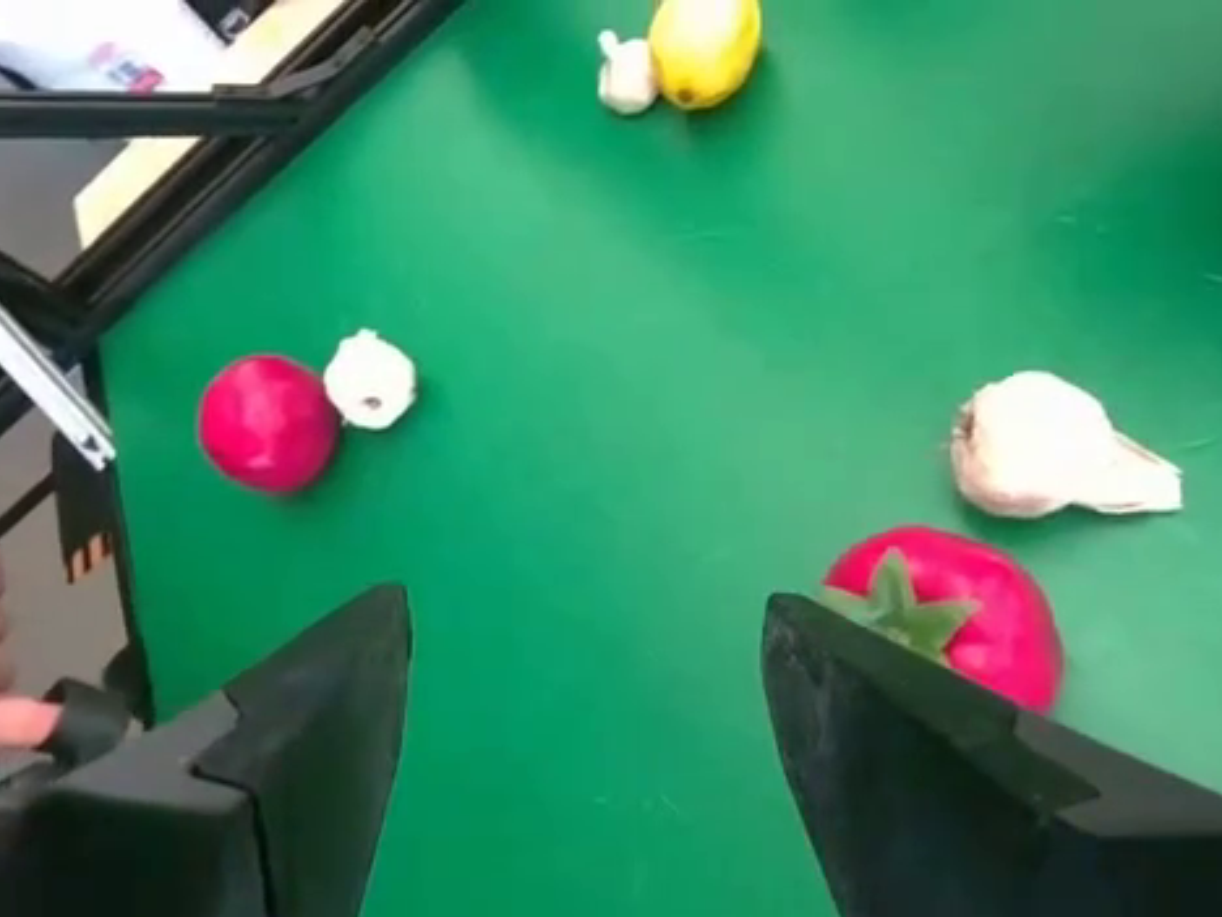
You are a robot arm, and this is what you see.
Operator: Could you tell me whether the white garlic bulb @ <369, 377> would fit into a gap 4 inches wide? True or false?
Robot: true
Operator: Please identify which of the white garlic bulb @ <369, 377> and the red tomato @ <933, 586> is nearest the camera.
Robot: the red tomato
